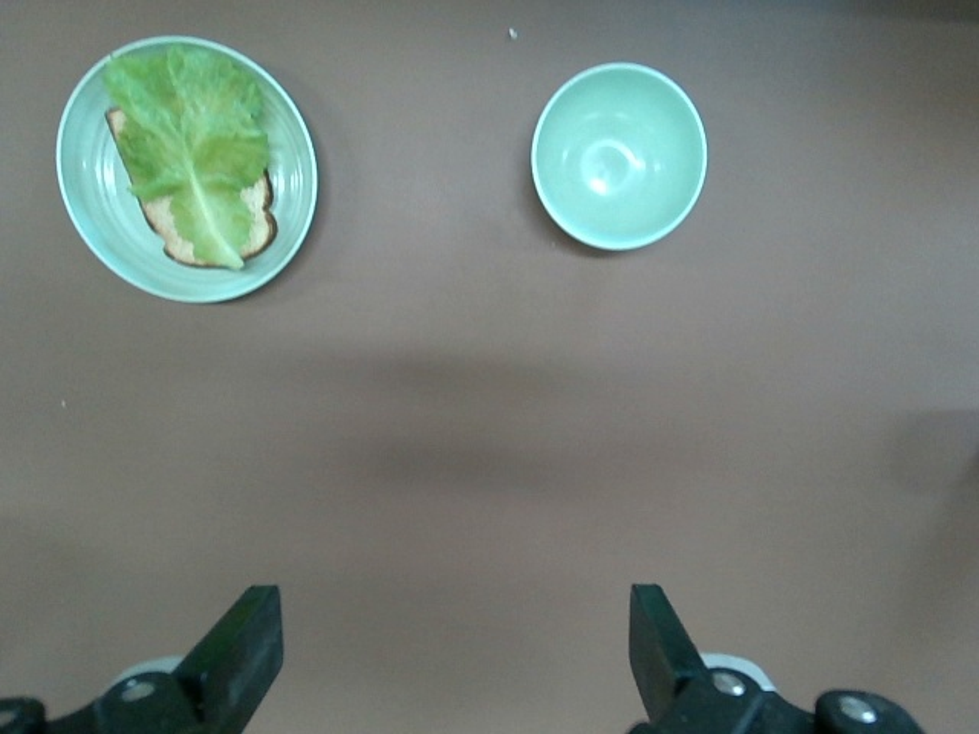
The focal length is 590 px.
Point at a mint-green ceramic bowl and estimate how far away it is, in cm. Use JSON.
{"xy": [620, 141], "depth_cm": 48.0}
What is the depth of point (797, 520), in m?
0.56
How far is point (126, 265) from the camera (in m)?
0.48
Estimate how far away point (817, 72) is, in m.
0.49
